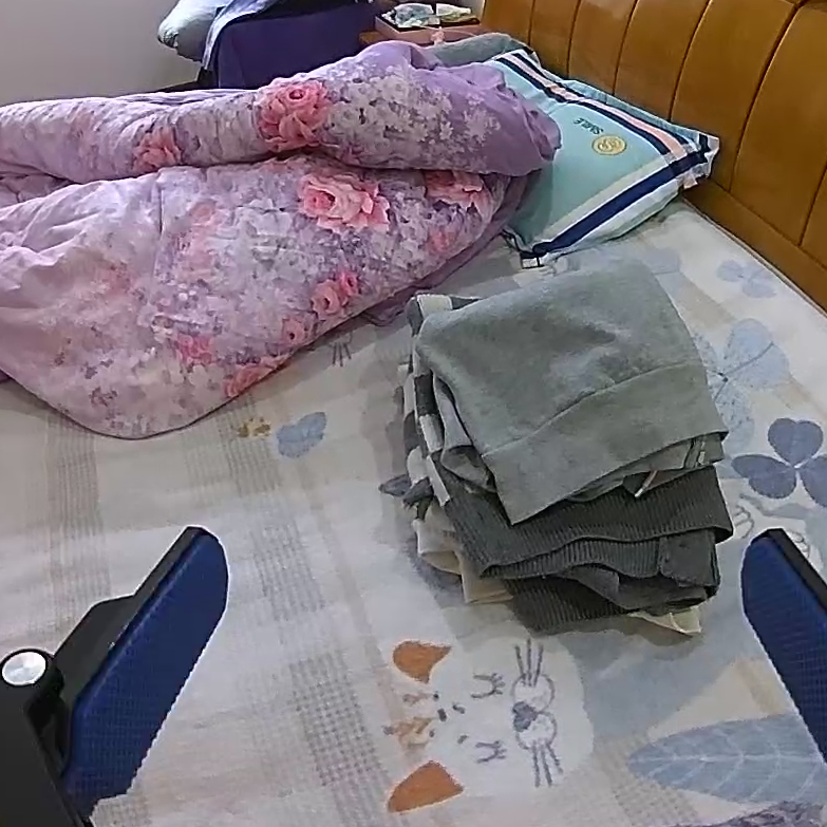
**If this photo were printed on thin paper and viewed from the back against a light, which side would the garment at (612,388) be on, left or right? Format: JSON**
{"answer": "left"}

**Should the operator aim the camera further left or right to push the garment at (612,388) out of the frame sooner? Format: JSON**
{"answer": "left"}

